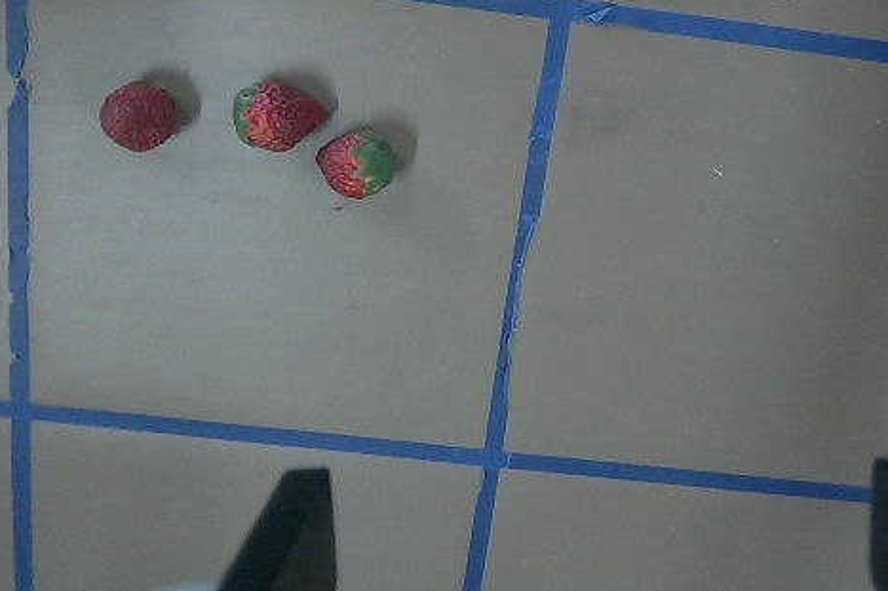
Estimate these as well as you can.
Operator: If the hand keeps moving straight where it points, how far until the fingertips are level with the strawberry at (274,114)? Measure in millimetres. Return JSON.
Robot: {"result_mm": 231}
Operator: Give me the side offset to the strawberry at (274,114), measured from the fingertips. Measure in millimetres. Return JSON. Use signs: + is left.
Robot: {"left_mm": 126}
